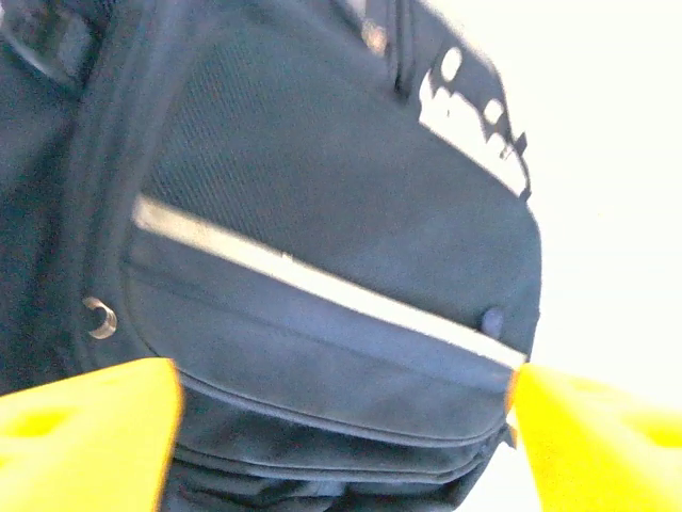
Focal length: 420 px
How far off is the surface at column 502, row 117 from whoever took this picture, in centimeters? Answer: 33.1 centimeters
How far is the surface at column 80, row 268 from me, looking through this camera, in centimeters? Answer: 15.3 centimeters
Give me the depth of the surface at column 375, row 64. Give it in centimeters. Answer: 23.9 centimeters
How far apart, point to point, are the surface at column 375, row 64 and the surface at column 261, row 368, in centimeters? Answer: 17.8 centimeters
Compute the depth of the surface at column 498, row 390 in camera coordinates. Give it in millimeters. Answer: 249 millimeters
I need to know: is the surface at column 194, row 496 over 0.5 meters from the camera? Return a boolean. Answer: false
